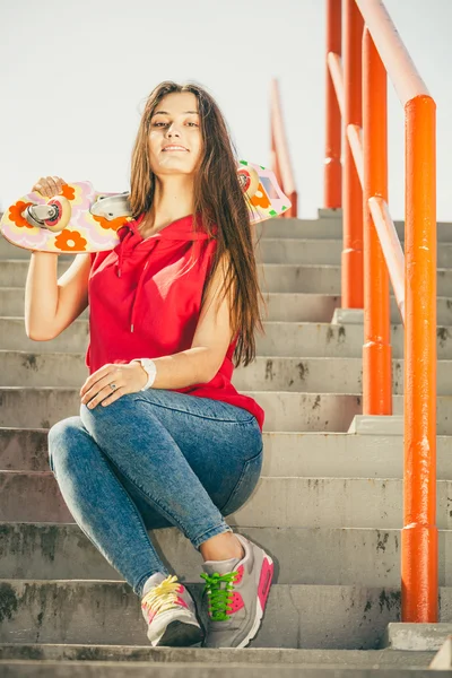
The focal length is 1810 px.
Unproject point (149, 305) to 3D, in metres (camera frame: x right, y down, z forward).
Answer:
(-0.16, -0.07, 3.73)

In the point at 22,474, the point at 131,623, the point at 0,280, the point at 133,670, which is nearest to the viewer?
the point at 133,670

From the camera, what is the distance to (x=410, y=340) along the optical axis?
343cm

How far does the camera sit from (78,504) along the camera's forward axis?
3296mm

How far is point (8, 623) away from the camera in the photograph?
347 centimetres

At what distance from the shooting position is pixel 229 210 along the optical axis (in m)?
3.92

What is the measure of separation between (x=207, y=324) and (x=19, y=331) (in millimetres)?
1769

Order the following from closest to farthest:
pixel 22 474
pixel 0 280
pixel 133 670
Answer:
pixel 133 670 < pixel 22 474 < pixel 0 280

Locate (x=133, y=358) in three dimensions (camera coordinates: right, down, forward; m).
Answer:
(-0.19, 0.04, 3.69)

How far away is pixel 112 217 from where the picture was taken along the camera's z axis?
4.03 metres

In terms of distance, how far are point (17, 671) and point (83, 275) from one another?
5.79 feet

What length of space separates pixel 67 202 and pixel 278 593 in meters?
1.03

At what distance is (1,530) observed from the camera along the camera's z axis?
12.5 ft

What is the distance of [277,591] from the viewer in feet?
11.5

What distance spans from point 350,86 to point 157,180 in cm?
179

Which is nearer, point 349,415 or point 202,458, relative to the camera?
point 202,458

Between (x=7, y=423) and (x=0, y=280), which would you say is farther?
(x=0, y=280)

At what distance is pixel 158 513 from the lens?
11.3 ft

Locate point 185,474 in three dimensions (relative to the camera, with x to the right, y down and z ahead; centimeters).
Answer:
(-7, 24, 323)

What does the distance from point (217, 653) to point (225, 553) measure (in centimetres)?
32

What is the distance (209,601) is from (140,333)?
0.72m

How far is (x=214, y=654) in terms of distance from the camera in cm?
293
